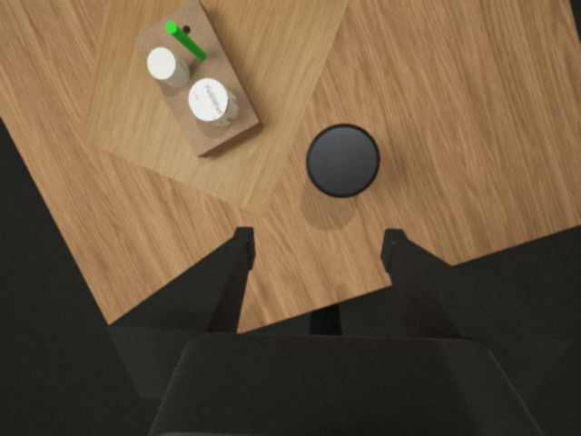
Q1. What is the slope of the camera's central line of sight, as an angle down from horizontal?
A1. 78°

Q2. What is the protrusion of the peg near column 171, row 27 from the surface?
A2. 0.070 metres

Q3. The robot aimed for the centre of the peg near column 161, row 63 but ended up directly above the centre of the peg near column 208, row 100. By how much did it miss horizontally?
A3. 0.066 metres

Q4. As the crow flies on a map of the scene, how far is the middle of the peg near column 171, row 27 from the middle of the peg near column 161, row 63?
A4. 0.037 metres

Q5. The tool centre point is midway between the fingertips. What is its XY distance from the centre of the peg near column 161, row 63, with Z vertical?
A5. 0.233 metres

